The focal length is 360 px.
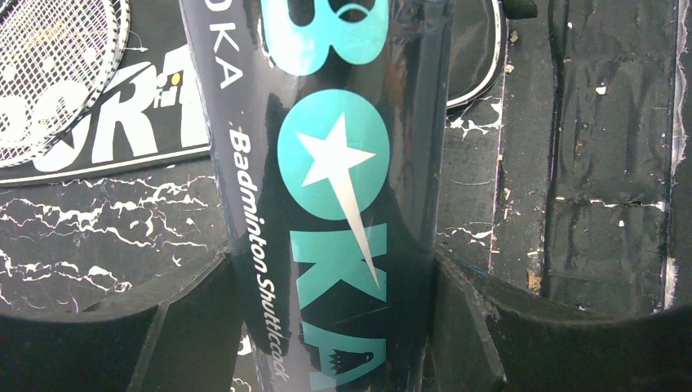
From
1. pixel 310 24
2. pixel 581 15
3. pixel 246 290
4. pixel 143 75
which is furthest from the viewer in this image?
pixel 143 75

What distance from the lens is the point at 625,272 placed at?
0.723ft

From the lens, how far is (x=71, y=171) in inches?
14.44

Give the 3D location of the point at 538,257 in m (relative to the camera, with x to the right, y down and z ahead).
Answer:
(0.138, 0.040, 0.244)

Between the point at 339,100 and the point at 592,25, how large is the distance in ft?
0.885

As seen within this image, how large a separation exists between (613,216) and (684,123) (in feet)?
0.226

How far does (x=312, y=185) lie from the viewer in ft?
0.252

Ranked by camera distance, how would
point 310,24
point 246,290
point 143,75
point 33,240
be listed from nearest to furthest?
point 310,24 → point 246,290 → point 143,75 → point 33,240

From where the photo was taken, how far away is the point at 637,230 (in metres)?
0.221

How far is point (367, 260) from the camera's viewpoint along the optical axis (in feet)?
0.284

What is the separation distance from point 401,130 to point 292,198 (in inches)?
1.09

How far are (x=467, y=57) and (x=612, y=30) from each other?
0.329 feet

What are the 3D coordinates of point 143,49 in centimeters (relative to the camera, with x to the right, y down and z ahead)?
(-20.0, -15.3, 35.7)

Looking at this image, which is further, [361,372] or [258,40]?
[361,372]

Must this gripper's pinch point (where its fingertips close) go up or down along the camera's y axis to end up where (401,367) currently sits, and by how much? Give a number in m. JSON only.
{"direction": "down", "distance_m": 0.032}

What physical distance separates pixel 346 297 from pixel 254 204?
0.033 m

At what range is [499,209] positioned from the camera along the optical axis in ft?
0.846

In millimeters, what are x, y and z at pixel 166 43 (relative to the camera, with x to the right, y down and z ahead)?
(-171, -155, 348)

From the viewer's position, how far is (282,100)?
70 mm

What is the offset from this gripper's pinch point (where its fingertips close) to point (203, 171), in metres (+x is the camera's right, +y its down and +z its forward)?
(-0.124, -0.044, 0.179)

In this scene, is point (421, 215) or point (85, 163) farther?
point (85, 163)

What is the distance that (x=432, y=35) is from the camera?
0.071 metres

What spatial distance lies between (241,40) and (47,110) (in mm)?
451

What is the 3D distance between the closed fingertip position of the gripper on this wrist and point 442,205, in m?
0.134

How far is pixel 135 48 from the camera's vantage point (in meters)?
0.364

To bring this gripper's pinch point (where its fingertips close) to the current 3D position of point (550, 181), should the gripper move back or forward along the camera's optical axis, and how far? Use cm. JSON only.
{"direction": "forward", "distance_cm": 9.6}
